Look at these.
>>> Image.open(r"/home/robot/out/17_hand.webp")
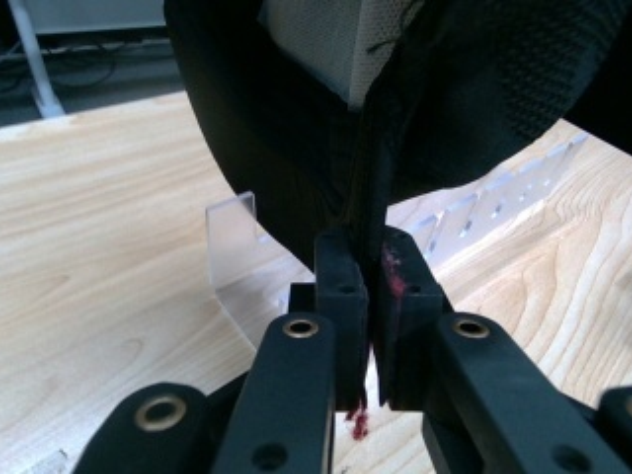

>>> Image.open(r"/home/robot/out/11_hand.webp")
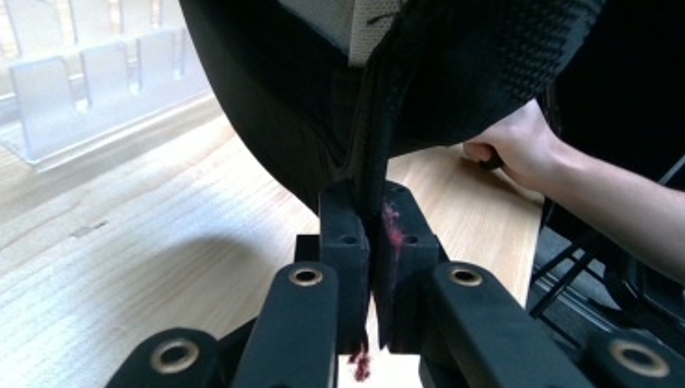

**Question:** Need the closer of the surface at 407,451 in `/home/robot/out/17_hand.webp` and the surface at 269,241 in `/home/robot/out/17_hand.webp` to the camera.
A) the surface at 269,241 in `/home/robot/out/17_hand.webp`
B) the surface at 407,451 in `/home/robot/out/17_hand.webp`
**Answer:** B

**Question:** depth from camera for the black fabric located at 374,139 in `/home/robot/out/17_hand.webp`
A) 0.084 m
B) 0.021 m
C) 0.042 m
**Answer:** A

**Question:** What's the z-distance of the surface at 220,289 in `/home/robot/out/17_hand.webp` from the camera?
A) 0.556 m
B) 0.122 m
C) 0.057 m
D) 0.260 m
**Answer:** D

